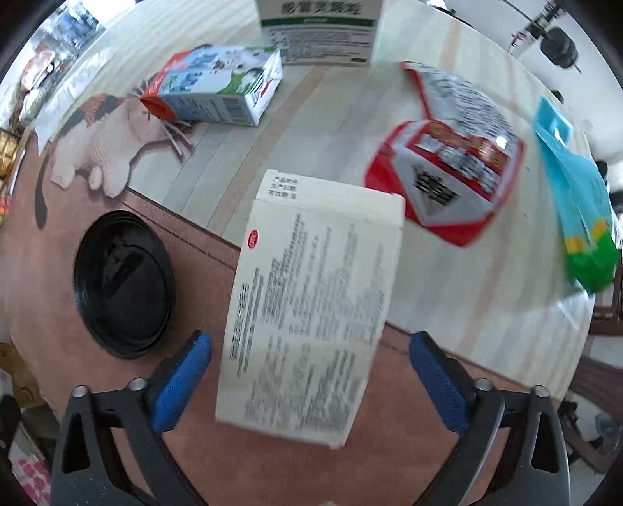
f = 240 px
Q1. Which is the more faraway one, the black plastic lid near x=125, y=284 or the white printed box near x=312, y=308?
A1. I think the black plastic lid.

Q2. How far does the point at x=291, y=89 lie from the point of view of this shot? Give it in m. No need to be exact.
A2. It's roughly 0.13 m from the lens.

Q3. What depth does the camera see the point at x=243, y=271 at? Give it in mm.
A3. Roughly 108 mm.

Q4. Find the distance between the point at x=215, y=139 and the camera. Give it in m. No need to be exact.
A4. I'd say 0.13 m.

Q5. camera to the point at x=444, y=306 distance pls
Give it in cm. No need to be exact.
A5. Its depth is about 12 cm.

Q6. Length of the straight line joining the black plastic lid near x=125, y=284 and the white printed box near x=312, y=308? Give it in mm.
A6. Roughly 125 mm in a straight line.

